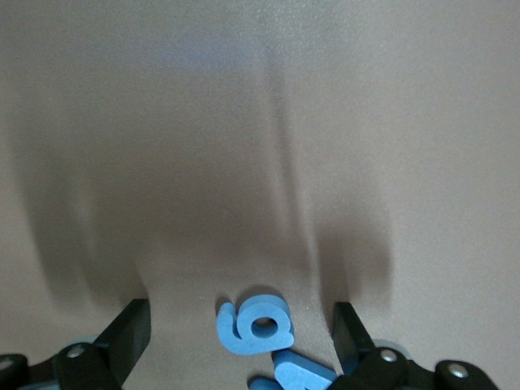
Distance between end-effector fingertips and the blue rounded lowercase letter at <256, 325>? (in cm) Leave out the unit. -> 2.2
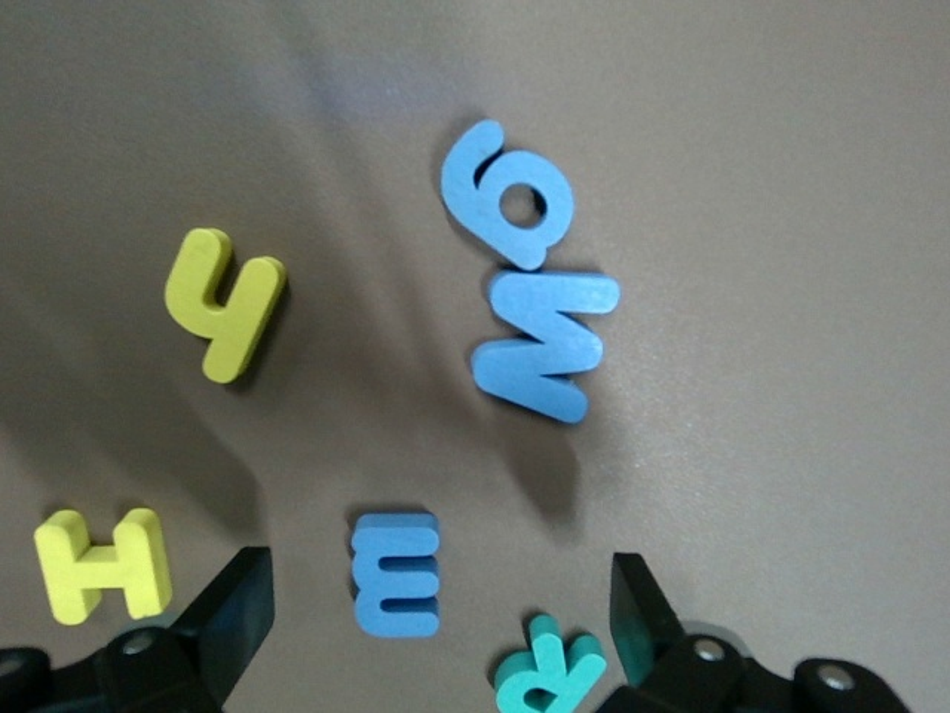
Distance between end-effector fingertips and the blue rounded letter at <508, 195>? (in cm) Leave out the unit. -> 10.7
